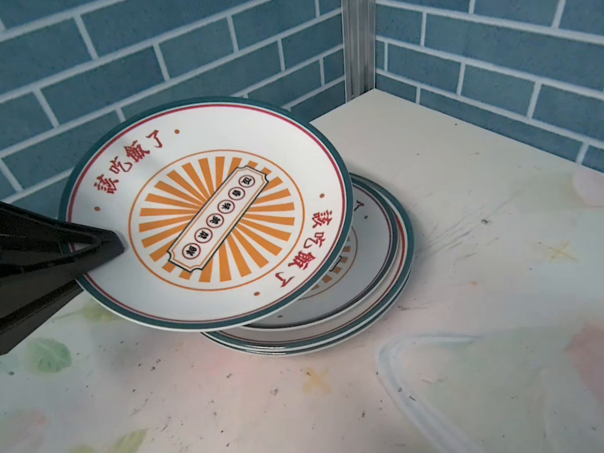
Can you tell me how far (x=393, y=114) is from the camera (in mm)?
524

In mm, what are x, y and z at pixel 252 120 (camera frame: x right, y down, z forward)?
(-38, -73, 307)

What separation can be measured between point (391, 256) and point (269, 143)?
0.401ft

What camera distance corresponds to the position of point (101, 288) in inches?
8.21

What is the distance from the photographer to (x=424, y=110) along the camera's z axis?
51.9cm

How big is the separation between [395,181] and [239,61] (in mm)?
247

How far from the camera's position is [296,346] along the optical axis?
251 millimetres

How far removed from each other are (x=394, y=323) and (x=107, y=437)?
0.720 ft

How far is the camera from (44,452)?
0.243 metres

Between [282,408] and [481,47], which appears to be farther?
[481,47]

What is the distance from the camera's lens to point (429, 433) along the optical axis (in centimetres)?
22.4

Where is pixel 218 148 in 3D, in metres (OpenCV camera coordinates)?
(-0.063, -0.052, 0.297)

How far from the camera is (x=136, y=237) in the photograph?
244 mm

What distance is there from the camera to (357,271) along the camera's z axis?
30.4 cm

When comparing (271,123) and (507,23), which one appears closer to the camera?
(271,123)

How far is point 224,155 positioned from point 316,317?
0.130 metres

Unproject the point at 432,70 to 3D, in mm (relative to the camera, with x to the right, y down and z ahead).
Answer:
(167, -183, 534)

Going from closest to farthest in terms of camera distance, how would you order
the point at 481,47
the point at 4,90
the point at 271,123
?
1. the point at 271,123
2. the point at 4,90
3. the point at 481,47

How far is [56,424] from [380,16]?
1.886 ft

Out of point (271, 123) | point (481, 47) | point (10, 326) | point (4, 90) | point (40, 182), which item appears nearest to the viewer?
point (10, 326)

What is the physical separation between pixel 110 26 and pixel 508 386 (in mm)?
460

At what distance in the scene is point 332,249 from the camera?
9.19 inches

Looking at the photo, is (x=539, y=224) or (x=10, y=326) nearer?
(x=10, y=326)
